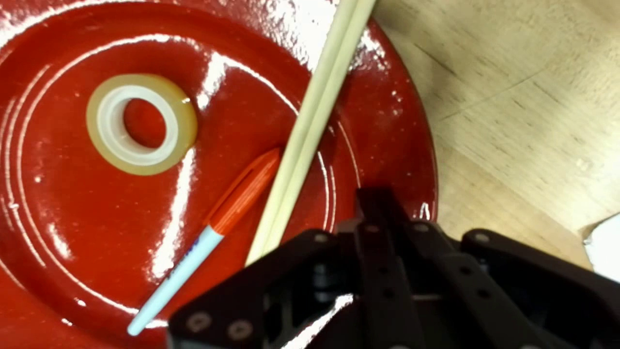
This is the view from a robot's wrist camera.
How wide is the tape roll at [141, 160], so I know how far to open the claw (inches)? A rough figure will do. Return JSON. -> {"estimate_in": 2}
